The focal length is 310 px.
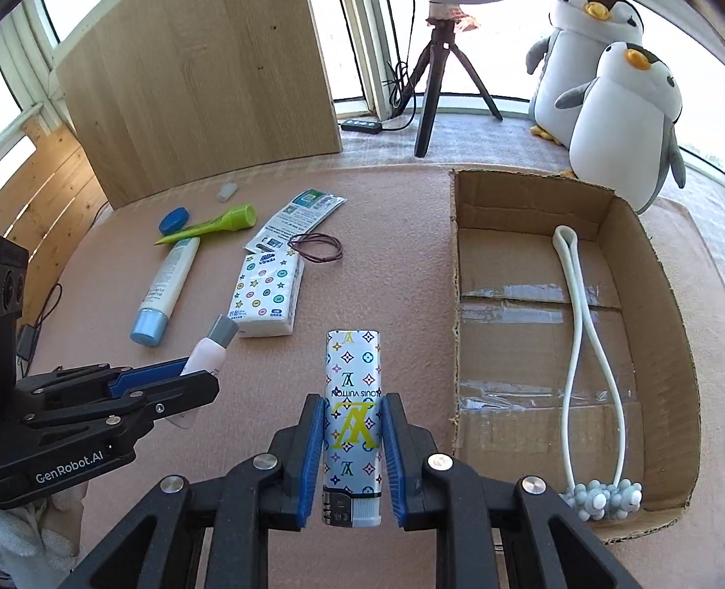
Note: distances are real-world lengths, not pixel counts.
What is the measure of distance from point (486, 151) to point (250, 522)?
0.442 m

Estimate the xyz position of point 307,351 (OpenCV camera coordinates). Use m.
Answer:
(-0.043, 0.044, 0.236)

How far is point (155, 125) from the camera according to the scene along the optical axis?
384 mm

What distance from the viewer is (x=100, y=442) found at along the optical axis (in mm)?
72

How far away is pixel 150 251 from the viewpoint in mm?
372

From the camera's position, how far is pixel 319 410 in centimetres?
10.1

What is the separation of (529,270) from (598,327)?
0.078m

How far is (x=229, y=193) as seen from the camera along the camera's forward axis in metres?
0.390

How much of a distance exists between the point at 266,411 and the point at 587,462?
0.777ft

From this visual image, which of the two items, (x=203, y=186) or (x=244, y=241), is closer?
(x=244, y=241)

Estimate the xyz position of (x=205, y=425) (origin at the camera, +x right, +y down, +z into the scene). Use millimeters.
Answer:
(-128, 104, 212)

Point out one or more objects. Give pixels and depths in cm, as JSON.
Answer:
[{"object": "open cardboard box", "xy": [471, 211], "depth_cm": 26.1}, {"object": "white massager", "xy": [584, 326], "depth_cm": 19.8}, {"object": "tripod", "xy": [433, 76], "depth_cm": 31.1}, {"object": "silver patterned lighter", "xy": [353, 392], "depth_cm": 11.0}]

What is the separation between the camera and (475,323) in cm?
22.0

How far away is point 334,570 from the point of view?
0.137 meters

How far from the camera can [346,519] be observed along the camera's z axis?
0.295ft

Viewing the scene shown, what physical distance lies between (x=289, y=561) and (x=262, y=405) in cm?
12.0

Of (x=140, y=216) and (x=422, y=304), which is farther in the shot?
(x=140, y=216)

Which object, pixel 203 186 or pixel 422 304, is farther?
pixel 203 186
